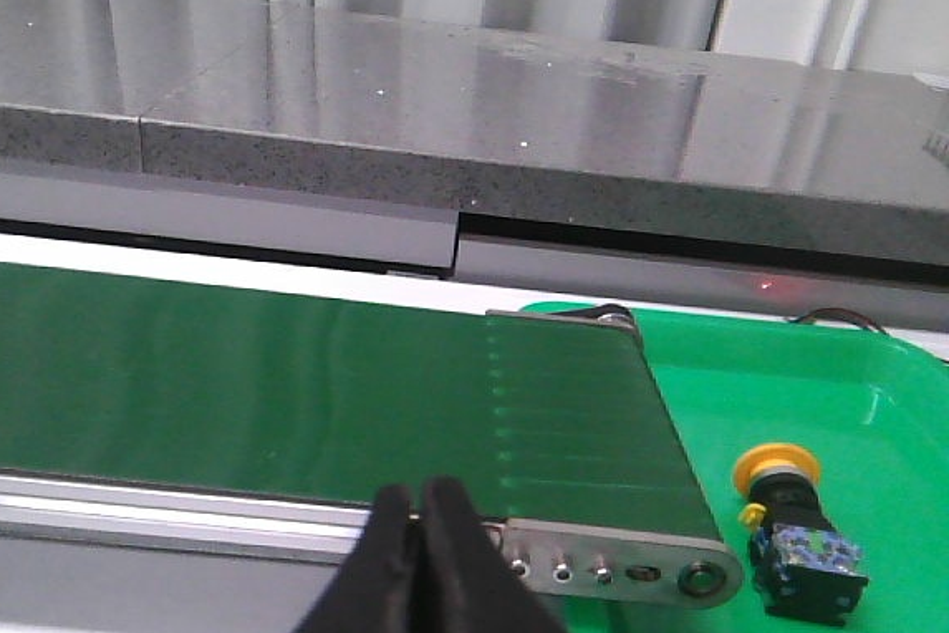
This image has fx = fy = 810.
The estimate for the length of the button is 3.3 inches.
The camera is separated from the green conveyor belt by 13.1 inches.
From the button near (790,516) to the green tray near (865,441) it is 5.7 inches.
